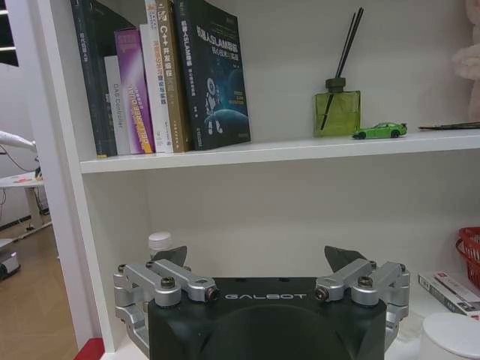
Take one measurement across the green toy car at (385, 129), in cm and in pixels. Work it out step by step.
Actual size ≈ 7.4 cm
Edge pixels: (357, 131), (407, 129)
Size in the image = √((407 - 357)² + (131 - 129)²) = 50 px
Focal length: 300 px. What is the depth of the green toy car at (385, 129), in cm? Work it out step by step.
Distance from the camera = focal length · actual size / size in the image = 300 · 7.4 / 50 = 44.4 cm
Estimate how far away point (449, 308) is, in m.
0.564
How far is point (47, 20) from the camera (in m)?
0.384
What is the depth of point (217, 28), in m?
0.545
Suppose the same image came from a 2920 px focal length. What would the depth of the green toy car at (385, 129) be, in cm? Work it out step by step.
Distance from the camera = focal length · actual size / size in the image = 2920 · 7.4 / 50 = 432.2 cm
